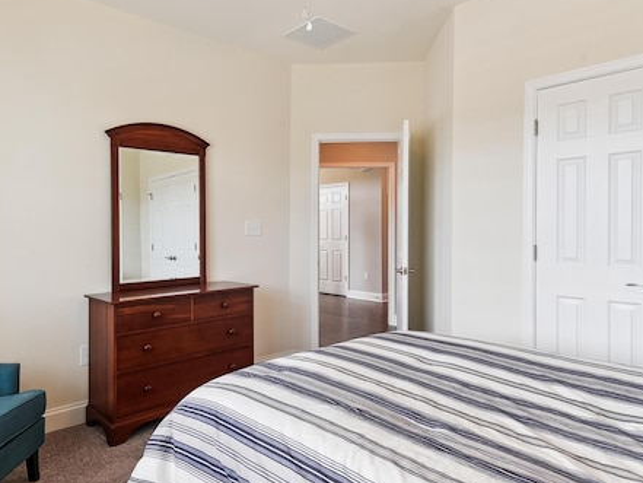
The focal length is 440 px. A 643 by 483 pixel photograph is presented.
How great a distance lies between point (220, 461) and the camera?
121 cm

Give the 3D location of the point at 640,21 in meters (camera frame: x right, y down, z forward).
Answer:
(1.65, -1.15, 2.38)

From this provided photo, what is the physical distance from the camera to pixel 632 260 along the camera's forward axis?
246 centimetres

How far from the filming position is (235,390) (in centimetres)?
136

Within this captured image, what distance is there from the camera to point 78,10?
8.94ft

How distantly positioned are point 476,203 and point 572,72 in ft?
3.02

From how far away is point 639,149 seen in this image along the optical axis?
2.42 meters

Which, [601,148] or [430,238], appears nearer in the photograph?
[601,148]

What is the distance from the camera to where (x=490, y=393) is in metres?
1.38

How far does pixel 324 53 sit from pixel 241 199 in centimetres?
145

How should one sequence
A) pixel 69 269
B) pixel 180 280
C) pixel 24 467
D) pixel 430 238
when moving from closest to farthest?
pixel 24 467 < pixel 69 269 < pixel 180 280 < pixel 430 238

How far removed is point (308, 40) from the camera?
131 inches

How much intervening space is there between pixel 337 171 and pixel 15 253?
6338 mm

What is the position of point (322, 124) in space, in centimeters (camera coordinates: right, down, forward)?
(0, -108, 405)

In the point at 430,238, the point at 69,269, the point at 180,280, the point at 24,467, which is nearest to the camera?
the point at 24,467

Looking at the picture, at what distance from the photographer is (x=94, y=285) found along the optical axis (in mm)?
2855

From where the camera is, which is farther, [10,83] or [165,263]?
[165,263]

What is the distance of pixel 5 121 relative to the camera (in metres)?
2.46

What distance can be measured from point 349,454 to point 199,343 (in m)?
2.12

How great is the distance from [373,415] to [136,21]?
3.07m

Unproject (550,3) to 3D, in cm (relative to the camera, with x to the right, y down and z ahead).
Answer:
(134, -140, 266)

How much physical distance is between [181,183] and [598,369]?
9.20 feet
